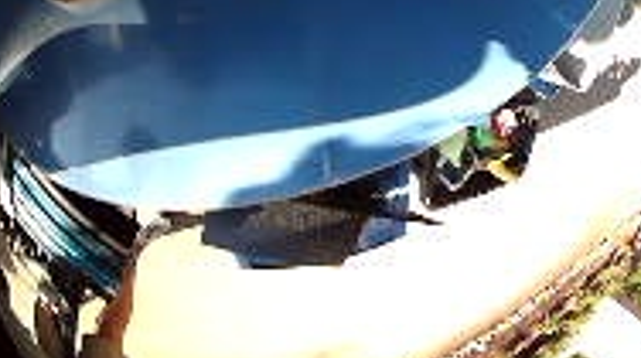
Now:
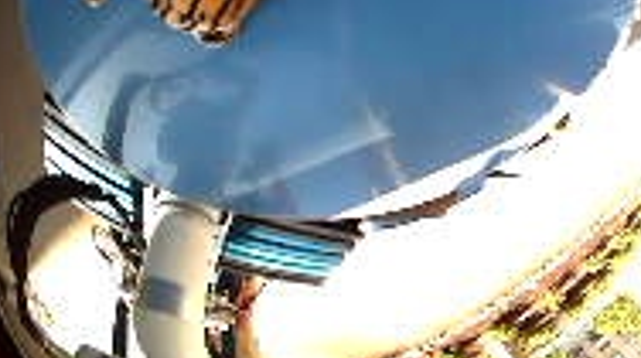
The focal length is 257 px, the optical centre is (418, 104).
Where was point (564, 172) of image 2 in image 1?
[519, 227]
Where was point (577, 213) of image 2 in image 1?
[532, 269]
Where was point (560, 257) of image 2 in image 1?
[513, 318]
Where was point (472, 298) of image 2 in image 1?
[409, 356]
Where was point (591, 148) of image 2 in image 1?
[550, 203]
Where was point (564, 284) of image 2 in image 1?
[516, 346]
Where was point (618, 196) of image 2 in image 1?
[578, 254]
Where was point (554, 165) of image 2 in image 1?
[508, 219]
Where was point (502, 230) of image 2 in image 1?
[446, 287]
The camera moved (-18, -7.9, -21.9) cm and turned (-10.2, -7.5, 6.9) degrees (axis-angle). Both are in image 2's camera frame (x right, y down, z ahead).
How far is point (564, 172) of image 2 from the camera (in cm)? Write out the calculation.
In image 1: (519, 227)
Lens distortion: too large to triangulate
Depth by eye: about 271.6 cm
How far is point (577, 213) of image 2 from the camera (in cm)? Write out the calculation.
In image 1: (532, 269)
Lens distortion: too large to triangulate
Depth by eye: about 346.8 cm
